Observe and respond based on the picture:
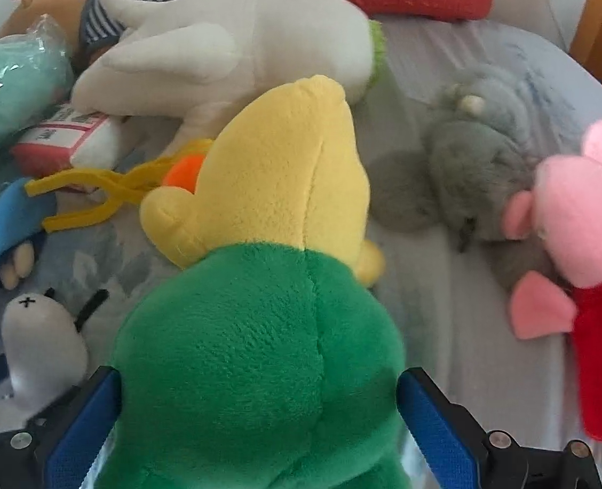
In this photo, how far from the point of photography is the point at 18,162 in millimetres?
232

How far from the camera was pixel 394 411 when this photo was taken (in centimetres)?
10.2

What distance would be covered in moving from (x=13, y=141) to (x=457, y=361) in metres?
0.405

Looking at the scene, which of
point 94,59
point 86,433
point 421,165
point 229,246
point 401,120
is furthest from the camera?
point 94,59

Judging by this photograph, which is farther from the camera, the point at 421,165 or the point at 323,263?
the point at 421,165

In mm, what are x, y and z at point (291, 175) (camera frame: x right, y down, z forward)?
(-3, -24, 113)

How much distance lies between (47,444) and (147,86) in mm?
227

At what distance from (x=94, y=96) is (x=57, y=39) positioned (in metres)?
0.079

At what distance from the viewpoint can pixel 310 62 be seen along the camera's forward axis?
19.8 cm

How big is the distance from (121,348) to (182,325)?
0.087 ft

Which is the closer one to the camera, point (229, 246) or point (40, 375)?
point (229, 246)

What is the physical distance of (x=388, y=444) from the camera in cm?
10.0

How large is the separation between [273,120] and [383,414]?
0.111m

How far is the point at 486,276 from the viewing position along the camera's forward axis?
0.639 feet

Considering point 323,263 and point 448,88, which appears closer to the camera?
point 323,263

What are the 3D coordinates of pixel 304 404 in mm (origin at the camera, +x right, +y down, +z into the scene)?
(2, 48, 91)

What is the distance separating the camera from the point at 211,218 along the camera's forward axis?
118mm

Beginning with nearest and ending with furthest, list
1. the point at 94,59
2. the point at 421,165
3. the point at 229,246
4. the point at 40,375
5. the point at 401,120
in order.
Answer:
the point at 229,246 → the point at 40,375 → the point at 421,165 → the point at 401,120 → the point at 94,59

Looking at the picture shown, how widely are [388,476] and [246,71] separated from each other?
0.238 m

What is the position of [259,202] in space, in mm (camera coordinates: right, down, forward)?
(-14, -15, 113)

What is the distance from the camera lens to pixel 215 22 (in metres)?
0.185

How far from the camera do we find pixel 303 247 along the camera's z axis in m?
0.112

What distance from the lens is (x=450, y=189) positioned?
0.186m
